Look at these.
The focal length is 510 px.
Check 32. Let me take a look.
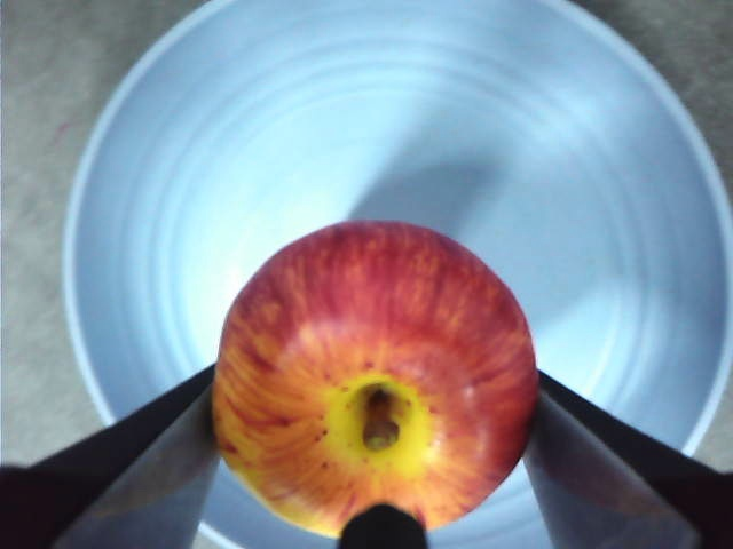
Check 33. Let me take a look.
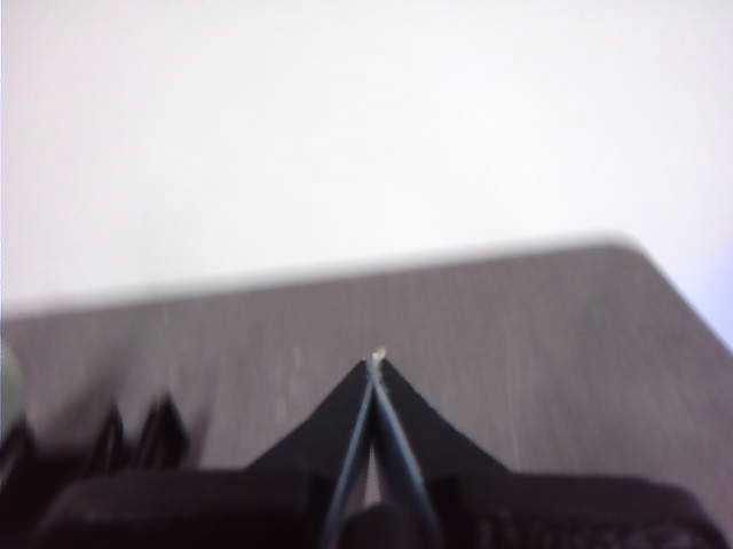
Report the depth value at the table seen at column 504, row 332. 70.1 centimeters
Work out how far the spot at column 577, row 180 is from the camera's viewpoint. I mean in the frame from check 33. 80.4 centimeters
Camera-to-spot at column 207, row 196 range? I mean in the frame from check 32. 18.0 centimeters
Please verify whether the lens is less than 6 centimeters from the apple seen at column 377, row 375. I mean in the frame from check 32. No
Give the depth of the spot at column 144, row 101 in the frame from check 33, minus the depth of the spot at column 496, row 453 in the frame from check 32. 59.9 centimeters
